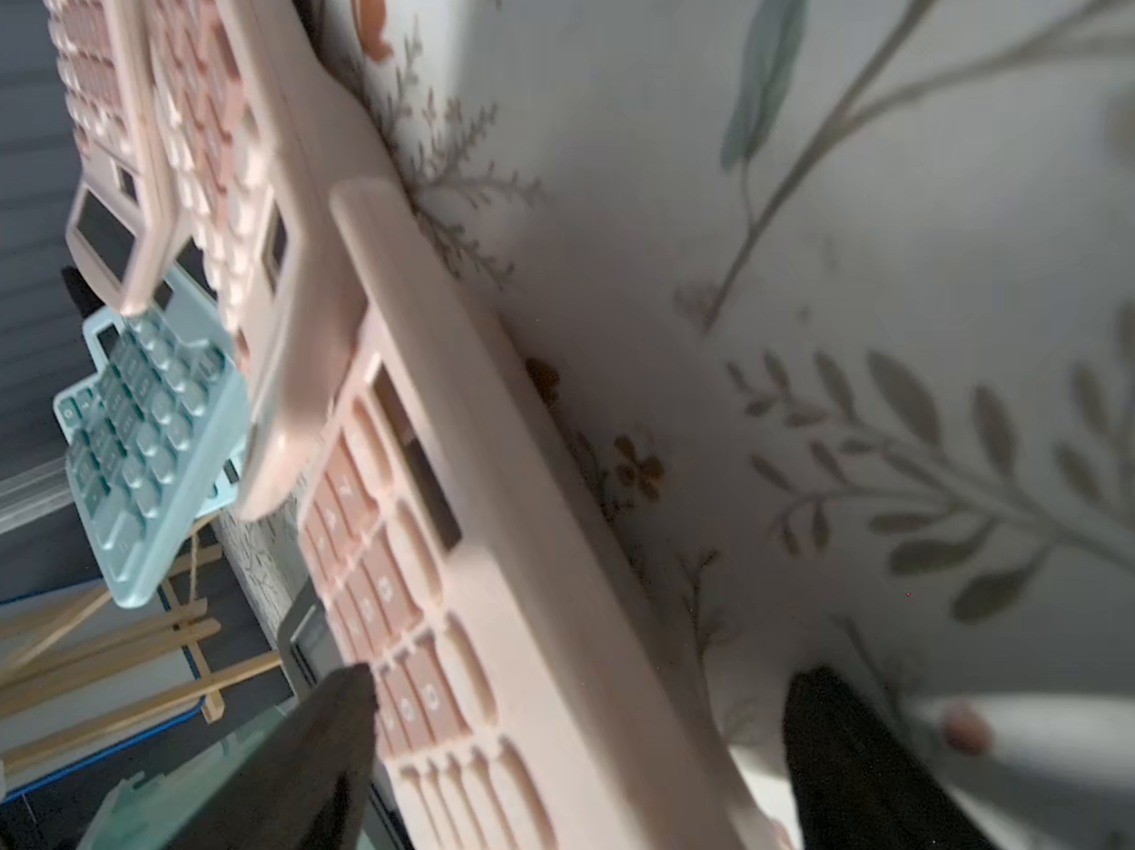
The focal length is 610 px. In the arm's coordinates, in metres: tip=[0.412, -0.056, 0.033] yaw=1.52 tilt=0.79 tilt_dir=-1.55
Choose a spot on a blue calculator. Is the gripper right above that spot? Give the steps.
Blue calculator: pixel (156, 418)
Going straight down, the gripper lands at: (590, 701)
Error right in the picture ≈ -0.235 m
Error up in the picture ≈ -0.058 m (measured parallel to the ground, though from here the point appears above the landing spot)
Picture right, in the arm's axes = (cos(yaw), sin(yaw)) = (cos(1.52), sin(1.52)) = (0.051, 0.999)
Picture up, in the arm's axes = (-sin(yaw), cos(yaw)) = (-0.999, 0.051)
Move = error right * picture right + error up * picture up = -0.235 * (0.051, 0.999) + (-0.058) * (-0.999, 0.051) = (0.046, -0.238) m
Target = tip + move = (0.412, -0.056) + (0.046, -0.238) = (0.458, -0.294) m
Length of the move = sqrt(0.046^2 + (-0.238)^2) = 0.242 m
Lined up (within 0.02 m)? 0.242 >= 0.02, so no
